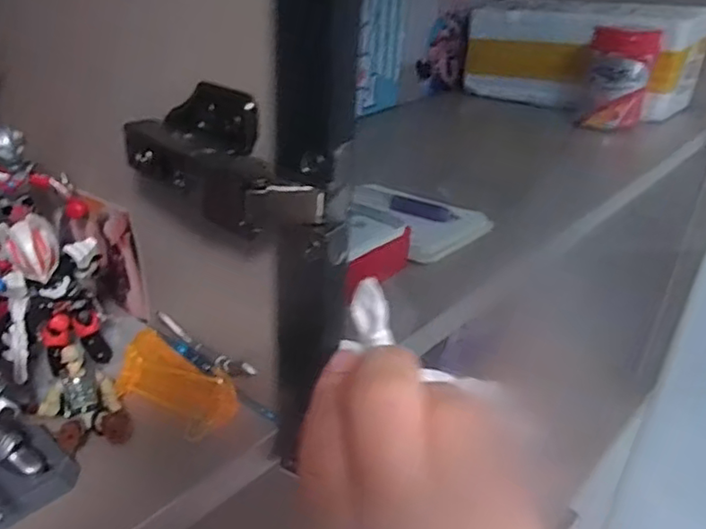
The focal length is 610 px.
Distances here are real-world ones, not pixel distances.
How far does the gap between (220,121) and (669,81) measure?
606mm

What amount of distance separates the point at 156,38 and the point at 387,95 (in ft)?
1.203

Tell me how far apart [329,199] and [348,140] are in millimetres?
22

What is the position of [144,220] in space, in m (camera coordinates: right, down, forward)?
(-0.095, -0.020, 0.269)

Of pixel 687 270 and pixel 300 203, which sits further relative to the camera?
pixel 687 270

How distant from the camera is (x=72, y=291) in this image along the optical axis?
245 millimetres

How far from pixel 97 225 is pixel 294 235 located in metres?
0.151

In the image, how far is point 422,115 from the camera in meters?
0.690

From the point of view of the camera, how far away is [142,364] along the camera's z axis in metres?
0.263

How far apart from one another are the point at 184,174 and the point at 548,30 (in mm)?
621

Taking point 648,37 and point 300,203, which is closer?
point 300,203

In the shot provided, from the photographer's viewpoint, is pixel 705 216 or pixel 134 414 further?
pixel 705 216

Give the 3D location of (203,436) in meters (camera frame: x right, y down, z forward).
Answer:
(-0.061, 0.069, 0.237)

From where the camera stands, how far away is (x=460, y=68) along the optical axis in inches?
32.45

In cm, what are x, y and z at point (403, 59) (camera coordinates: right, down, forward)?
(5.0, -22.8, 72.3)

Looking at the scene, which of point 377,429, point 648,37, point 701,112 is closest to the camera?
point 377,429

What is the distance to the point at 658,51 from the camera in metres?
0.646

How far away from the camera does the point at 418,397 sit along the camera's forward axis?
167 mm

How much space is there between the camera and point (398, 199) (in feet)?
1.437

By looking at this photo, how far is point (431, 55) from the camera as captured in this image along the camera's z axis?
774 mm

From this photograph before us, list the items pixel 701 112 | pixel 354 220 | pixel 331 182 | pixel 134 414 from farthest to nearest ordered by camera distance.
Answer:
pixel 701 112
pixel 354 220
pixel 134 414
pixel 331 182

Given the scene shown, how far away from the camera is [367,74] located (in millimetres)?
686

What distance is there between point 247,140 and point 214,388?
0.353 feet
